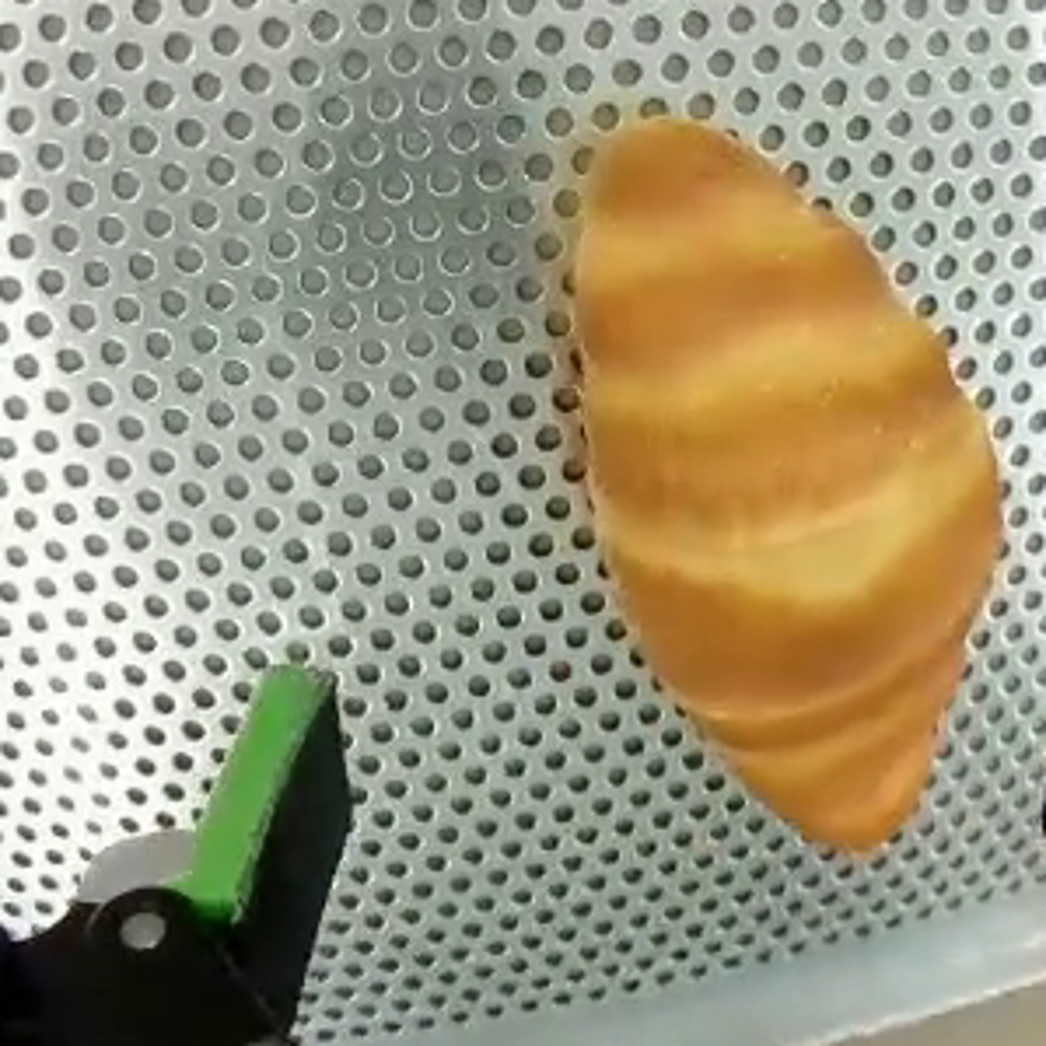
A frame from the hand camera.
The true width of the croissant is 65 mm.
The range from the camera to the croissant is 186 mm.
